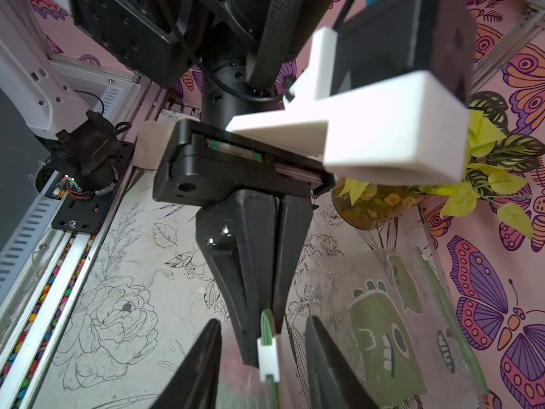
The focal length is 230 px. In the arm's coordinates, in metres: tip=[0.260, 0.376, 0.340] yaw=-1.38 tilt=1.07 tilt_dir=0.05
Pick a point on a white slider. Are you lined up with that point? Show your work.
White slider: at (268, 357)
Where the gripper would land if it went straight down: (259, 334)
Error right in the image: about 0.004 m
Error up in the image: about -0.008 m
Image right, in the arm's axes = (cos(yaw), sin(yaw)) = (cos(-1.38), sin(-1.38)) = (0.190, -0.982)
Image up, in the arm's axes = (-sin(yaw), cos(yaw)) = (0.982, 0.190)
Move = error right * image right + error up * image up = 0.004 * (0.190, -0.982) + (-0.008) * (0.982, 0.190) = (-0.007, -0.005) m
New position = tip + move = (0.260, 0.376) + (-0.007, -0.005) = (0.253, 0.371) m
Distance to move = sqrt((-0.007)^2 + (-0.005)^2) = 0.009 m
Lined up (within 0.02 m)? 0.009 < 0.02, so yes
